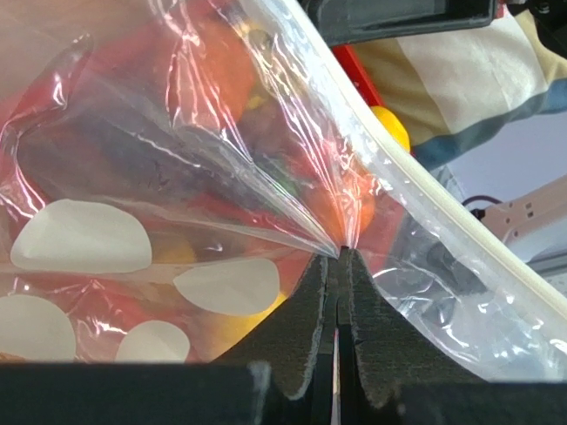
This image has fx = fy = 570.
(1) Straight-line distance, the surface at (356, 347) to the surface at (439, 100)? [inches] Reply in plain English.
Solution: Straight line: 26.6 inches.
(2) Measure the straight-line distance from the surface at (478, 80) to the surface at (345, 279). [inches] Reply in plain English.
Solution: It's about 25.2 inches.
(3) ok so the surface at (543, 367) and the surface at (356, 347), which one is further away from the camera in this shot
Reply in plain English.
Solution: The surface at (543, 367) is further.
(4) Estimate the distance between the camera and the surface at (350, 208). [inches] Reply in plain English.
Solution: Maybe 5.6 inches.
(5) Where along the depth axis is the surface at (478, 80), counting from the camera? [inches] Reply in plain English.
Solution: Roughly 27.1 inches from the viewpoint.
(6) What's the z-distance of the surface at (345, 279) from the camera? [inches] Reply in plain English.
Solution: 4.7 inches.
